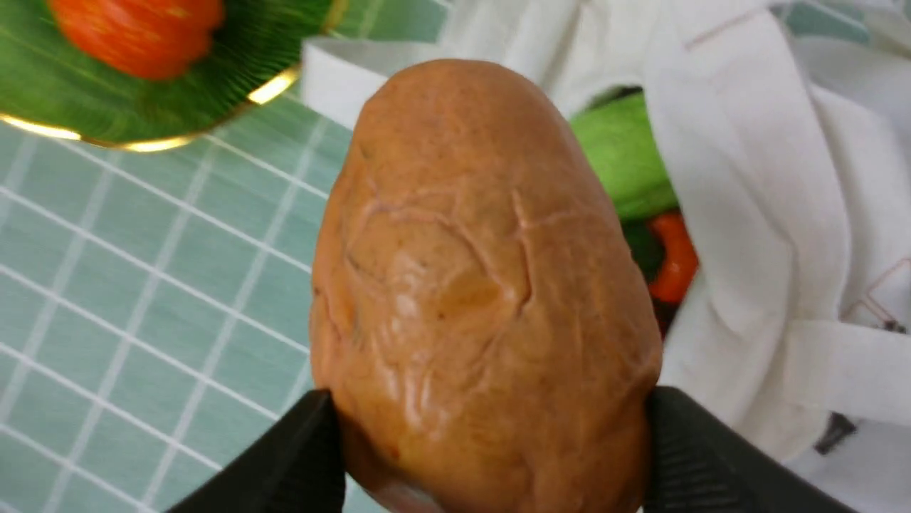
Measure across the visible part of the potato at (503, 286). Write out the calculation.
Actual size ≈ 5.8 cm
Endpoints: (312, 286), (645, 286)
Size in pixels = 645 - 312 = 333 px
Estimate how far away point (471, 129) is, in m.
0.104
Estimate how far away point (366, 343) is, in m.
0.099
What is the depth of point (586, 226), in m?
0.103
